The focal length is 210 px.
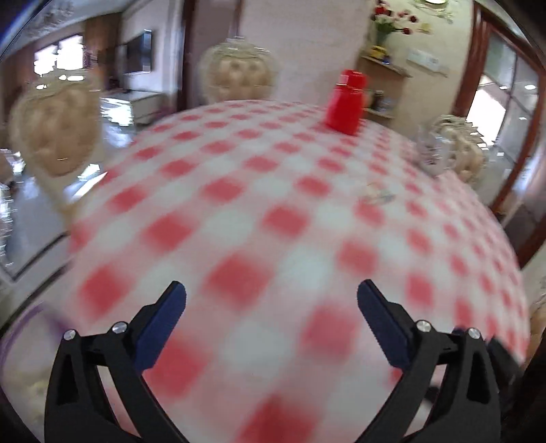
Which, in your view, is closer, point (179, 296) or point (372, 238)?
point (179, 296)

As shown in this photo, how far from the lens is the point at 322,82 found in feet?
3.788

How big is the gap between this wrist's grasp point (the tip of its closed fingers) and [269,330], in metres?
0.084

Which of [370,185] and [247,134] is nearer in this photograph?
[370,185]

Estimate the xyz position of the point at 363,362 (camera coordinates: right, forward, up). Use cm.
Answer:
(9.2, 16.4, -13.9)

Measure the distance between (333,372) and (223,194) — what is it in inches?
10.95

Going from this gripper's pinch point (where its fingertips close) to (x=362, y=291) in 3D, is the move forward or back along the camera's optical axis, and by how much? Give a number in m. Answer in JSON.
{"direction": "back", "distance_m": 0.025}

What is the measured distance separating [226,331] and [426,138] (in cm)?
79.8

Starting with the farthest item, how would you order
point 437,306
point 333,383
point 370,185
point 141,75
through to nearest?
1. point 141,75
2. point 370,185
3. point 437,306
4. point 333,383

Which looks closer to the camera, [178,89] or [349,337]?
[349,337]

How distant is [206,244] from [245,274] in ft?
0.201

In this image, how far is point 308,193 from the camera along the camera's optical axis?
0.352 metres

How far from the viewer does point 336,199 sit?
35.3 centimetres

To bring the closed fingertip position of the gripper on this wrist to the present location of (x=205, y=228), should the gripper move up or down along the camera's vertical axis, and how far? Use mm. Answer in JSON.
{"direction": "up", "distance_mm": 30}

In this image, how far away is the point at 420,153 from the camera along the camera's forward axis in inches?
22.56

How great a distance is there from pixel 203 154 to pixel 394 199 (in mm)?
418

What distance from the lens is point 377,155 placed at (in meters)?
0.568

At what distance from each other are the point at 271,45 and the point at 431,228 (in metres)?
1.614

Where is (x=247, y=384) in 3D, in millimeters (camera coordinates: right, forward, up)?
(-21, 141, -137)

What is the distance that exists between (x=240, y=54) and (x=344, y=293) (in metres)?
1.399

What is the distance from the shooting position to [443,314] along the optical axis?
0.209 metres

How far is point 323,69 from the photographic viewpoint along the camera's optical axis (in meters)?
1.089

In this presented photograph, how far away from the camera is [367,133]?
28.88 inches

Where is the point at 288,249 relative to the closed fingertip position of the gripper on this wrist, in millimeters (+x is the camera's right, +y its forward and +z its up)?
(20, 127, 4)

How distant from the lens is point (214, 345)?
16.2 cm

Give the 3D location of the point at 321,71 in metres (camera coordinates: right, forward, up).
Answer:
(0.326, 1.104, 1.022)

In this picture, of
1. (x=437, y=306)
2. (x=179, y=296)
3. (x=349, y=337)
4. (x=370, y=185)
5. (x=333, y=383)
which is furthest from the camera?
(x=370, y=185)
